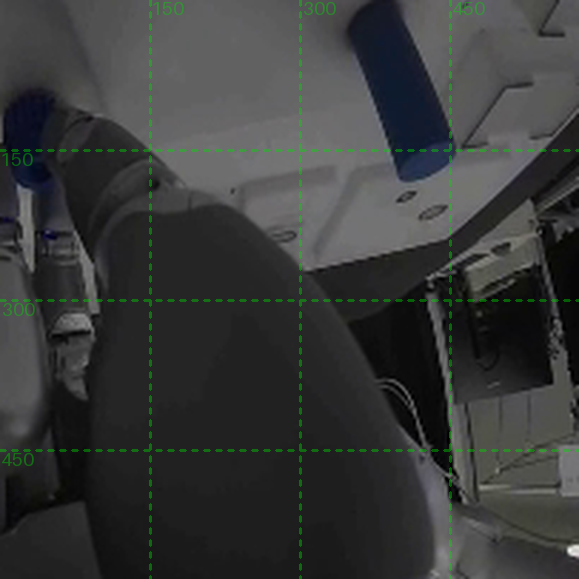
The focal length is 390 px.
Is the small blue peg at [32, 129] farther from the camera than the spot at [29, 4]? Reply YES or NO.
YES

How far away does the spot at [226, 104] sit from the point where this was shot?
11.8 cm

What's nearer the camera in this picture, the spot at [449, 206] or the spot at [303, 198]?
the spot at [303, 198]

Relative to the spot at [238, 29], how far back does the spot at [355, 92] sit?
3.8 cm

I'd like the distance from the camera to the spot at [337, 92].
12.9 cm

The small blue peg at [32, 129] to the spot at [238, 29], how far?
6.9 cm

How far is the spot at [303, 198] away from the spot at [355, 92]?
8.2 cm

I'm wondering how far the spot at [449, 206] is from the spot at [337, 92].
18.7 cm

